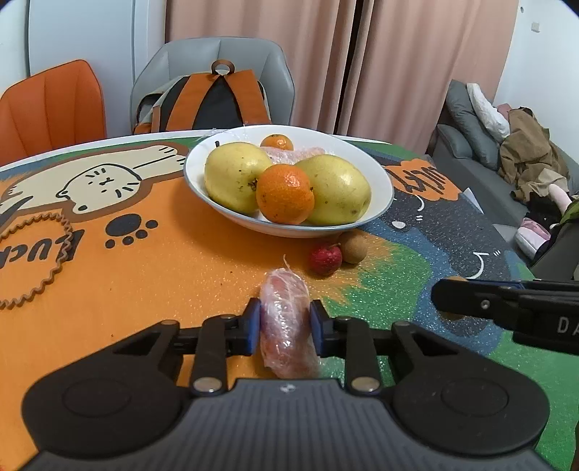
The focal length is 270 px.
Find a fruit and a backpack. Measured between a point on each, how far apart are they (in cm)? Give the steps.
Fruit: at (284, 193), depth ≈ 17.1 cm
Backpack: at (206, 100), depth ≈ 57.3 cm
Gap in the image plane ≈ 36.8 cm
Depth gap = 57.3 − 17.1 = 40.2 cm
Total distance = √(gap in the image plane² + depth gap²) = √(36.8² + 40.2²) = 54.5 cm
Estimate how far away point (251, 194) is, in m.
0.196
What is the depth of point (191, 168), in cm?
22.7
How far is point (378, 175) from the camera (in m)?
0.266
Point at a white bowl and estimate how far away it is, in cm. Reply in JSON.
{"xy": [302, 138], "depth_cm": 32.0}
